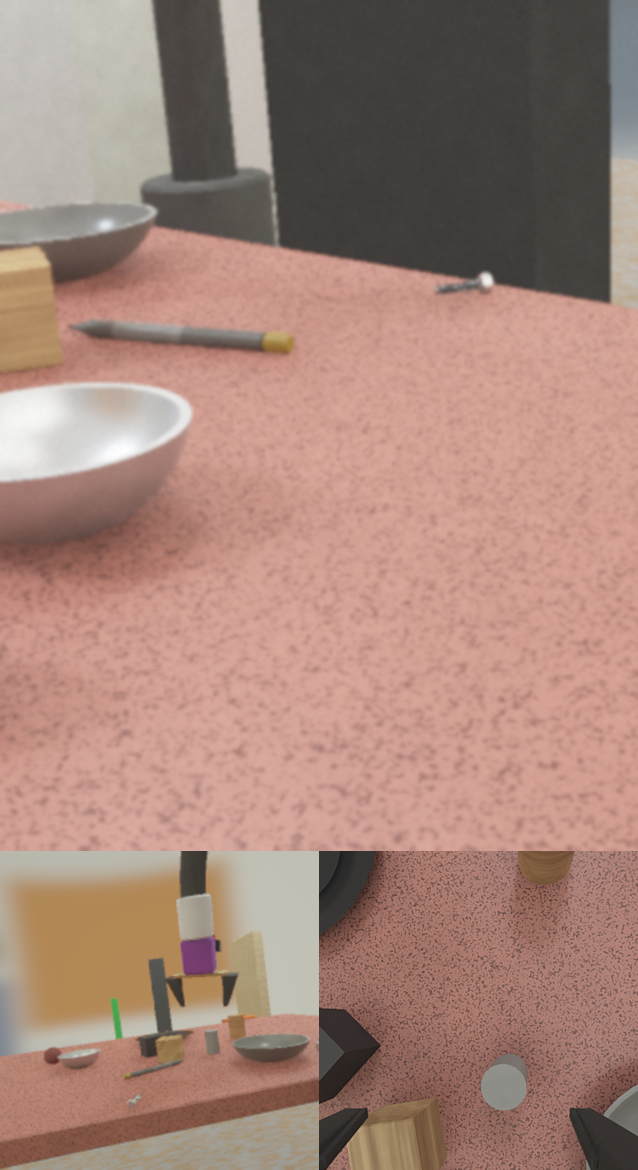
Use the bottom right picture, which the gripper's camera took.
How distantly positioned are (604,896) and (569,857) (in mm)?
38

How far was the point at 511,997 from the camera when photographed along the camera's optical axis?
0.20 meters

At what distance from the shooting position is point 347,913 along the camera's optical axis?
22.0 centimetres

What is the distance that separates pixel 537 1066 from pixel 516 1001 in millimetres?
48

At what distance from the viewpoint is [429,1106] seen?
0.611 ft

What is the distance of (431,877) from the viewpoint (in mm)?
208

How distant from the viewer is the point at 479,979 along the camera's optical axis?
19.9 cm

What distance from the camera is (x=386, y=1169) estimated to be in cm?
16.2

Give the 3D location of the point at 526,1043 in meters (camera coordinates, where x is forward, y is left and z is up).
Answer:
(0.192, -0.034, -0.024)

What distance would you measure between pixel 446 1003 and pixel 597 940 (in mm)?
116

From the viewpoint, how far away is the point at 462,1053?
20.0 centimetres

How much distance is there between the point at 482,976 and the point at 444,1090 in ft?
0.29

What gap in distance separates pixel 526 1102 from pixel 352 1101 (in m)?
0.13

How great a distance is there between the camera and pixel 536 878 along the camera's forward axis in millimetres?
185

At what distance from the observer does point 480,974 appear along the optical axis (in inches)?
7.85

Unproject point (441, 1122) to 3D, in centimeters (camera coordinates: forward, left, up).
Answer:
(20.1, 2.7, -8.1)

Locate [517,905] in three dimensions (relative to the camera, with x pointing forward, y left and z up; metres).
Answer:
(0.196, -0.028, 0.076)
